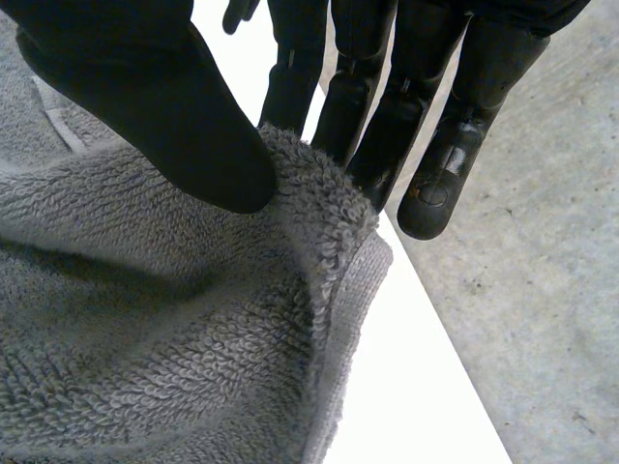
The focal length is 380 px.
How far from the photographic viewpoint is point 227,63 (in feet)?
1.70

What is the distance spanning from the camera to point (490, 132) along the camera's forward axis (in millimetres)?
580
